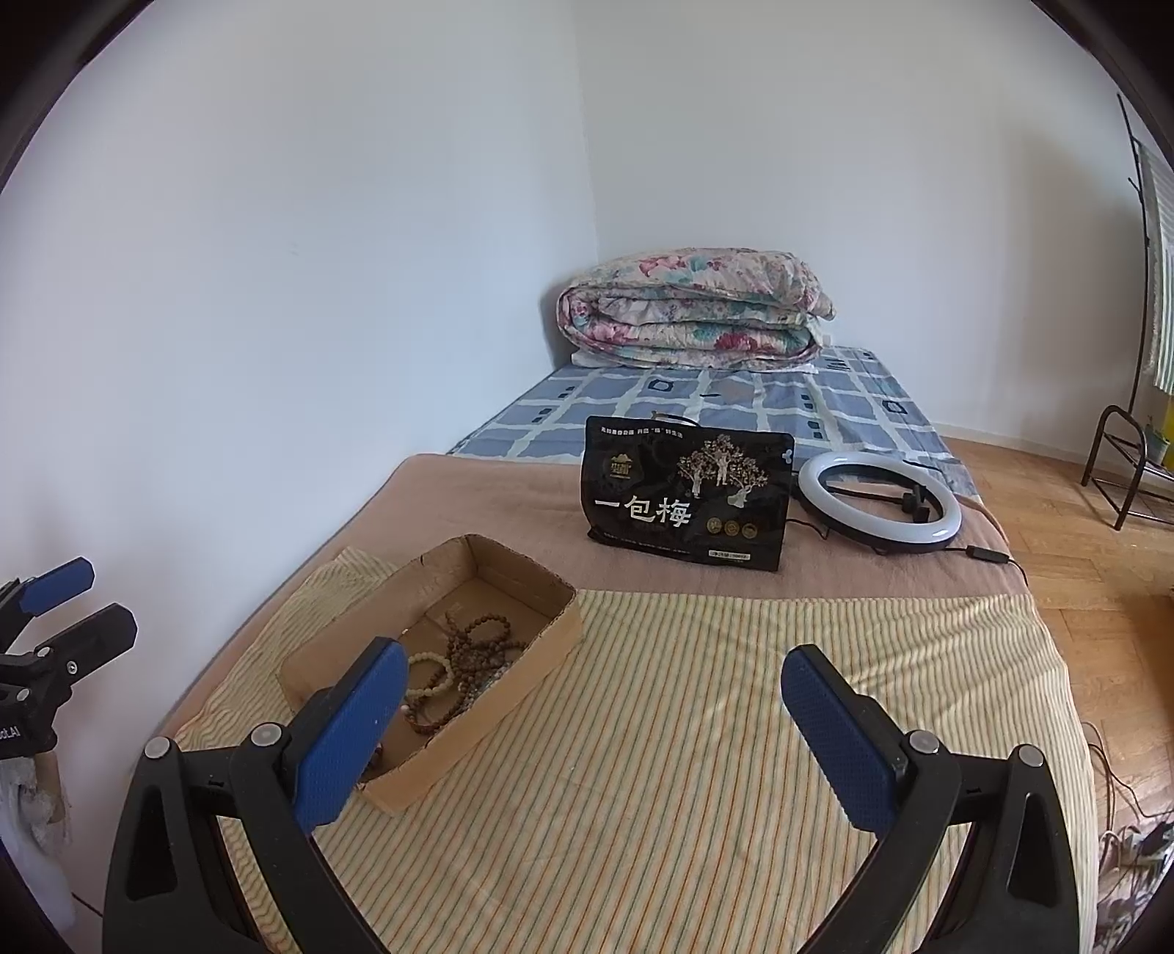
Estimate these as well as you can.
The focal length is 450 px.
The distance between the lens and the black snack pouch is 489 mm.
The black snack pouch measures 154 mm across.
The camera sees the striped cloth at a depth of 353 mm.
